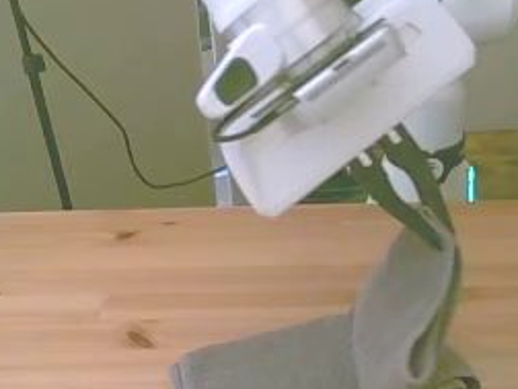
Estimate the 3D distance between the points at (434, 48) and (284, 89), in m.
0.114
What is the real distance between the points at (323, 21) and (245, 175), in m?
0.120
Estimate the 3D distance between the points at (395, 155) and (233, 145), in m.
0.123
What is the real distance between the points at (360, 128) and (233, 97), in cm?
9.7
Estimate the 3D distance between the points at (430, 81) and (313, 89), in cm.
8.7
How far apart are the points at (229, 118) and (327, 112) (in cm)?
7.2
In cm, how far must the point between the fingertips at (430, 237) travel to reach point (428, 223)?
1.8
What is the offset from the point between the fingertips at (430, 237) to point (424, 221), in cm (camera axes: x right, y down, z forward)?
-0.7, -1.2, -1.3
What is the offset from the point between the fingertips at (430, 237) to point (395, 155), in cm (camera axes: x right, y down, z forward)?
-3.1, -6.1, -2.9
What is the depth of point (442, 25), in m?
0.582
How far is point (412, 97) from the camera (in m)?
0.590
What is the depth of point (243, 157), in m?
0.577
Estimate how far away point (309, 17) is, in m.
0.542
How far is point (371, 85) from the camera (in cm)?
58.3
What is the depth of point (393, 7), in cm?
57.4
